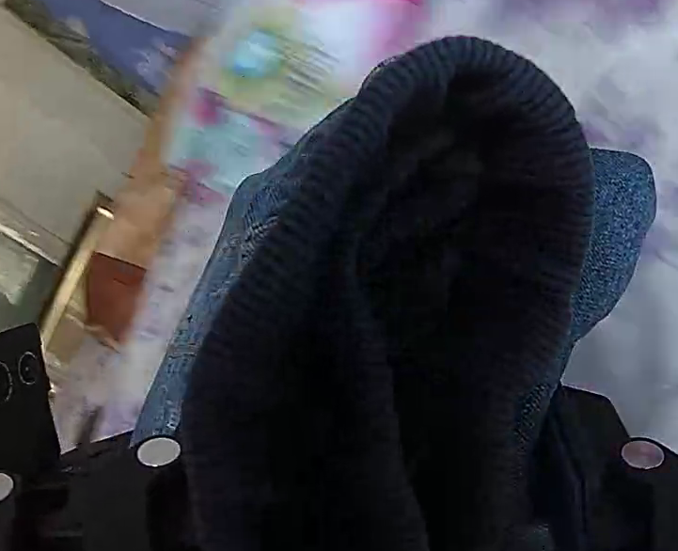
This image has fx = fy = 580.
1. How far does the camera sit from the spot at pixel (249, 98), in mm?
362 millimetres.
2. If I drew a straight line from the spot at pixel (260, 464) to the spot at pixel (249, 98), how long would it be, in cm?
32.1 centimetres.
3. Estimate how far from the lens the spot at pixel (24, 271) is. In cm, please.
174.3 centimetres.
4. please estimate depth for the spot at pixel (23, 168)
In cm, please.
160.7 centimetres.
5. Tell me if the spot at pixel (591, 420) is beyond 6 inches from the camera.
No.
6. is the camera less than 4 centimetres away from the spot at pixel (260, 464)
No.
